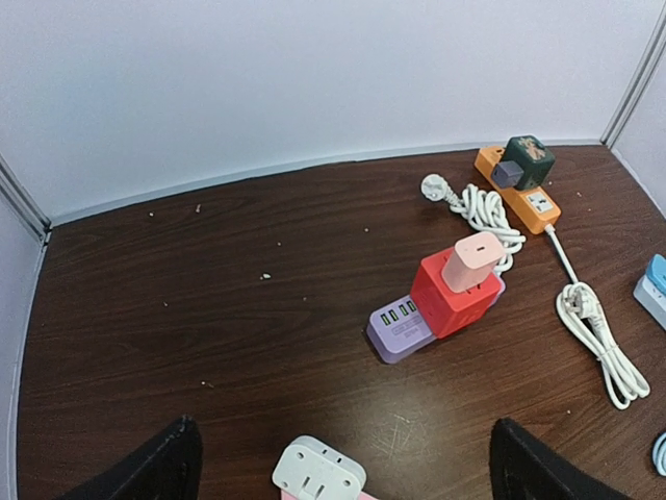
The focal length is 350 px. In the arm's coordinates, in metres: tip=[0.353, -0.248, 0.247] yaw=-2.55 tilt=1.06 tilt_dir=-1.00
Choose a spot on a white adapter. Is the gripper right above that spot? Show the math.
White adapter: pixel (310, 471)
Where the gripper would land: (338, 465)
Gap right in the picture ≈ -0.021 m
Gap up in the picture ≈ -0.005 m
Picture right, in the arm's axes = (cos(yaw), sin(yaw)) = (cos(-2.55), sin(-2.55)) = (-0.830, -0.558)
Picture up, in the arm's axes = (-sin(yaw), cos(yaw)) = (0.558, -0.830)
Move = gap right × picture right + gap up × picture up = -0.021 × (-0.830, -0.558) + (-0.005) × (0.558, -0.830) = (0.015, 0.016) m
Goal = tip + move = (0.353, -0.248) + (0.015, 0.016) = (0.368, -0.232) m
Length of the move = √(0.015² + 0.016²) = 0.022 m
Lined up (within 0.02 m)? 0.022 ≥ 0.02, so no
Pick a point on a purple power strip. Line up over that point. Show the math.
Purple power strip: pixel (399, 332)
Where the gripper would land: (338, 465)
Gap right in the picture ≈ 0.058 m
Gap up in the picture ≈ 0.128 m
Picture right, in the arm's axes = (cos(yaw), sin(yaw)) = (cos(-2.55), sin(-2.55)) = (-0.830, -0.558)
Picture up, in the arm's axes = (-sin(yaw), cos(yaw)) = (0.558, -0.830)
Move = gap right × picture right + gap up × picture up = 0.058 × (-0.830, -0.558) + 0.128 × (0.558, -0.830) = (0.023, -0.139) m
Goal = tip + move = (0.353, -0.248) + (0.023, -0.139) = (0.376, -0.387) m
Length of the move = √(0.023² + (-0.139)²) = 0.141 m
Lined up before moving (within 0.02 m)? 0.141 ≥ 0.02, so no
